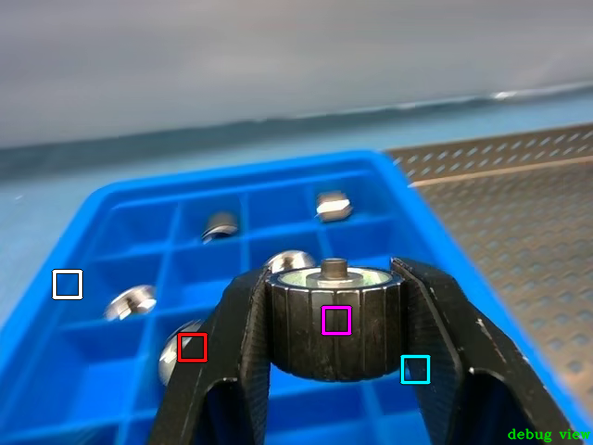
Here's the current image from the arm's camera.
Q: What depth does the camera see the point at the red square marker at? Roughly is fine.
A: Roughly 3 in
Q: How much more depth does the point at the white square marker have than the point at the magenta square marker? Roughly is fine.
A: Roughly 6 in
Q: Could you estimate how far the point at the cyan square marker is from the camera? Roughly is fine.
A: Roughly 3 in
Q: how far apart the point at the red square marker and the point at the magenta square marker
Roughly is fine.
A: Roughly 1 in
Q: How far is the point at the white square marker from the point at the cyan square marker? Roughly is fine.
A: Roughly 9 in
